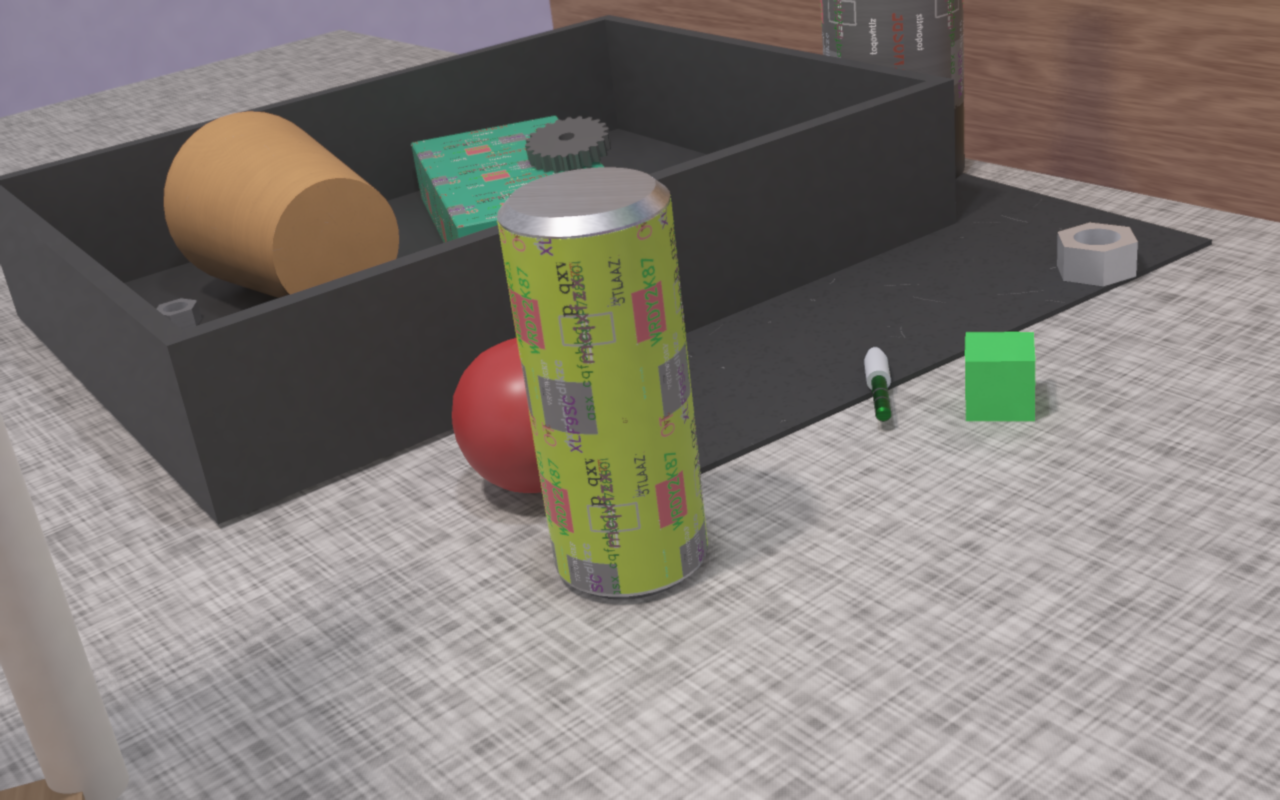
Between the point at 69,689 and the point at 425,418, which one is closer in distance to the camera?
the point at 69,689

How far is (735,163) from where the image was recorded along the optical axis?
2.092ft

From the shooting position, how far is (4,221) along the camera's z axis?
69.9 centimetres

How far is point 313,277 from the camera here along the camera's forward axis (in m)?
0.665

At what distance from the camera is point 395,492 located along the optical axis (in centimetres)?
55.6

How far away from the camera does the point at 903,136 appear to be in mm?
694

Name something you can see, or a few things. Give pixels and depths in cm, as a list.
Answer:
- plug (878, 382): 57.0 cm
- cup (273, 207): 65.2 cm

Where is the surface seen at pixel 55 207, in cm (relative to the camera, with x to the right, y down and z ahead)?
(-30.8, -10.1, 75.5)

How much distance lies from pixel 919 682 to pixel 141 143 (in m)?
0.543

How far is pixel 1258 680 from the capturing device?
404 millimetres

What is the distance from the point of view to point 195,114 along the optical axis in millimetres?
1141

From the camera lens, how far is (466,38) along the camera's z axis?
388.3 centimetres

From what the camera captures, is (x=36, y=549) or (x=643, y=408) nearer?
(x=36, y=549)

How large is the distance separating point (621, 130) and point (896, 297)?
0.338m

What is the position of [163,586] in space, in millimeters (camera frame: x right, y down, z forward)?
(-171, 67, 514)

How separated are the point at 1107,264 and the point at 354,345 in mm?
334

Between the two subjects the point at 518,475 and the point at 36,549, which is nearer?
the point at 36,549

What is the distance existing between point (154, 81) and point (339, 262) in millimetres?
698
